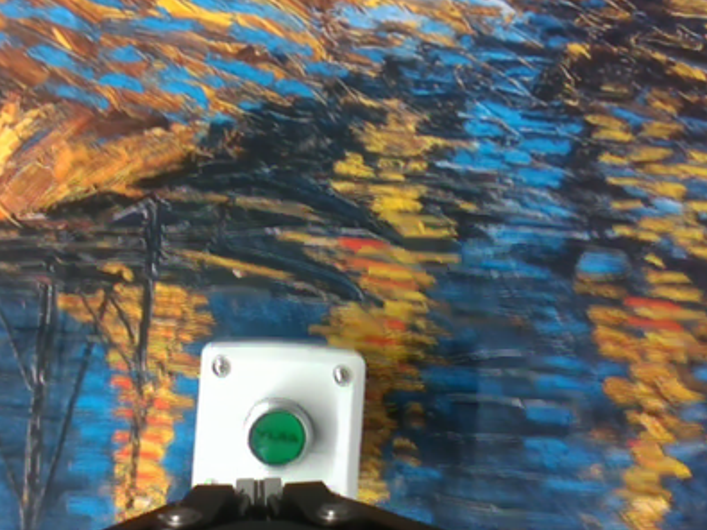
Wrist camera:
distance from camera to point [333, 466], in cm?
About 33.7 centimetres.
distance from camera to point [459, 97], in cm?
About 41.0 centimetres.
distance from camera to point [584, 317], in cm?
About 40.8 centimetres.
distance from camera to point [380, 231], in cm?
About 40.6 centimetres.
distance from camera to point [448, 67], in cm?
About 41.1 centimetres.
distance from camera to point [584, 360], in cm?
About 40.8 centimetres.
